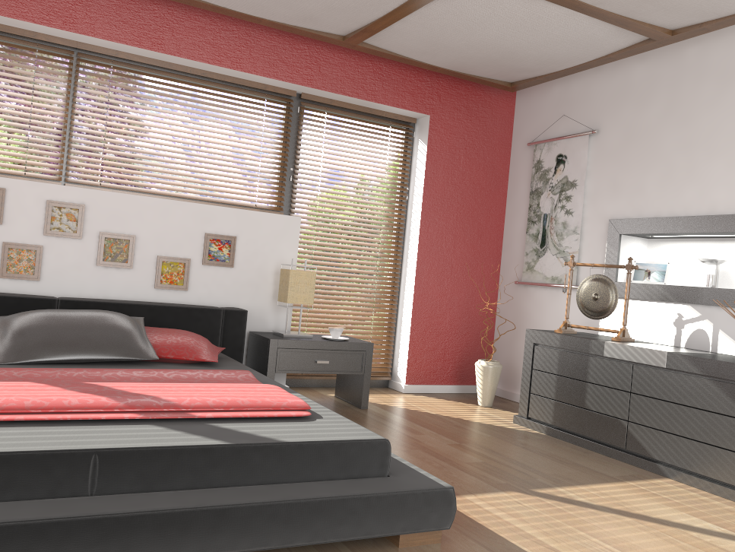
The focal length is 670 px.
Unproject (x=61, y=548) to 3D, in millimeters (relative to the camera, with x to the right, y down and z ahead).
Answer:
(-742, 660, 1639)

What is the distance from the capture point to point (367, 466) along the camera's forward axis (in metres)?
2.21

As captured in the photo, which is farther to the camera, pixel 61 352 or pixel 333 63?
pixel 333 63

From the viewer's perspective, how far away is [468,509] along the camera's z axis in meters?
2.56

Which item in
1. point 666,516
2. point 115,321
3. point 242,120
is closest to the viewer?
point 666,516

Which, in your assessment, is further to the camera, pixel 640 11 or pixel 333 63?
pixel 333 63

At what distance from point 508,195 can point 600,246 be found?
1.09 metres

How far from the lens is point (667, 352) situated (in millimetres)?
3370

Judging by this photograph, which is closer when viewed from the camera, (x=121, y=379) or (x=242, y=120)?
(x=121, y=379)

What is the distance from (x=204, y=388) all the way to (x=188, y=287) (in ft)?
5.68

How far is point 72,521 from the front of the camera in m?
1.66

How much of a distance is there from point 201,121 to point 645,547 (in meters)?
3.61

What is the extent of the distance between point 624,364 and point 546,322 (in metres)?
1.35

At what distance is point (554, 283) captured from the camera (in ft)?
16.0

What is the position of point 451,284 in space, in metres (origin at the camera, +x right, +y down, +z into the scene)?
(0.66, 0.07, 5.24)

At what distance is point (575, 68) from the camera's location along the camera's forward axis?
4512mm

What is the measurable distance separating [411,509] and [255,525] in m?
0.51

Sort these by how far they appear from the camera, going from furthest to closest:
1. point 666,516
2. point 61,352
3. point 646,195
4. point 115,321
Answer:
point 646,195, point 115,321, point 61,352, point 666,516

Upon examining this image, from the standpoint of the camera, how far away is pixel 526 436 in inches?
155

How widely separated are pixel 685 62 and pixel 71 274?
385 centimetres

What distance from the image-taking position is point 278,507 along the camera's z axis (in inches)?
75.1

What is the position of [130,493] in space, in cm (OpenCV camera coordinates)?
(-65, 60, 186)

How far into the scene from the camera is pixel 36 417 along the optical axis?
2023 millimetres
